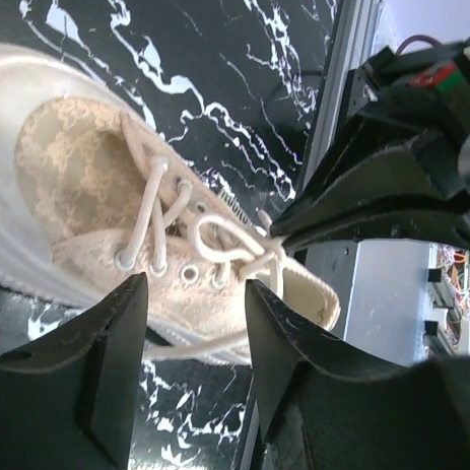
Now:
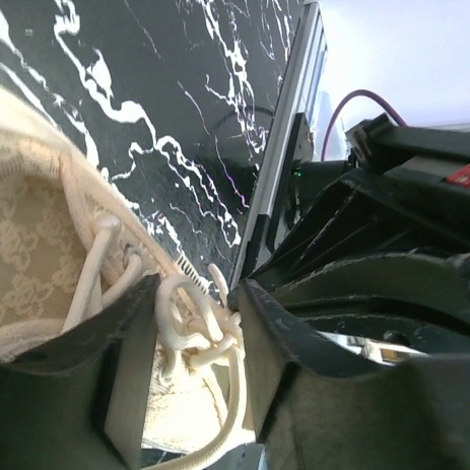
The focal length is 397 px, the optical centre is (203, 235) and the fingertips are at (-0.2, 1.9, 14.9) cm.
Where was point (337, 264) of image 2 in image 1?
[343, 176]
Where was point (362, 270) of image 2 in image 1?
[361, 176]
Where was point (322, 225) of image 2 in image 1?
[341, 153]
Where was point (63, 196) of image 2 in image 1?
[125, 146]
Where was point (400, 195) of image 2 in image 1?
[388, 109]
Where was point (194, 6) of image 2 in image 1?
out of view
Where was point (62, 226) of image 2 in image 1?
[128, 171]
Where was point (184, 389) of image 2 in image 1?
[234, 292]
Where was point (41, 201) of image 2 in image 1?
[111, 153]
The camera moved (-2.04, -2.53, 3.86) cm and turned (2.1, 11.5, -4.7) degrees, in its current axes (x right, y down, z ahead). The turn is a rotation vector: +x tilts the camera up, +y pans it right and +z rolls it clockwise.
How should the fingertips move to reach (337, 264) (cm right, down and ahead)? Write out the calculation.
Match in image 1: (343, 176)
Lens distortion: small
Corrected for the turn = (343, 176) rotated by (-2.1, -11.5, 4.7) degrees = (261, 201)
Shift in x = 261 - 337 = -76 px
Pixels from centre = 261 - 203 = 58 px
Depth = (focal length * move right - pixels from centre * move ahead) / shift = (397 * (-2.04) - 58 * 3.86) / (-76) = (-809.88 - 223.88) / (-76) = -1033.76 / (-76) = 13.6 cm
Right of the camera = (x - centre x) * depth / focal length = (337 - 203) * 13.6 / 397 = 4.6 cm
Down from the camera = (y - centre y) * depth / focal length = (264 - 235) * 13.6 / 397 = 1.0 cm
From the fingertips = (right, down, depth) - fingertips = (4.6, 1.0, 13.6) - (-0.2, 1.9, 14.9) = (4.8, -0.9, -1.3) cm
Would the fingertips close on that exact spot? maybe
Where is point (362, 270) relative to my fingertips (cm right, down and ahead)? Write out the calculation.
Match in image 1: (361, 176)
Lens distortion: small
Corrected for the turn = (361, 176) rotated by (-2.1, -11.5, 4.7) degrees = (277, 203)
Shift in x = 277 - 362 = -85 px
Pixels from centre = 277 - 203 = 74 px
Depth = (focal length * move right - pixels from centre * move ahead) / shift = (397 * (-2.04) - 74 * 3.86) / (-85) = (-809.88 - 285.64) / (-85) = -1095.52 / (-85) = 12.9 cm
Right of the camera = (x - centre x) * depth / focal length = (362 - 203) * 12.9 / 397 = 5.2 cm
Down from the camera = (y - centre y) * depth / focal length = (270 - 235) * 12.9 / 397 = 1.1 cm
From the fingertips = (right, down, depth) - fingertips = (5.2, 1.1, 12.9) - (-0.2, 1.9, 14.9) = (5.4, -0.8, -2.0) cm
Would the fingertips close on that exact spot? no
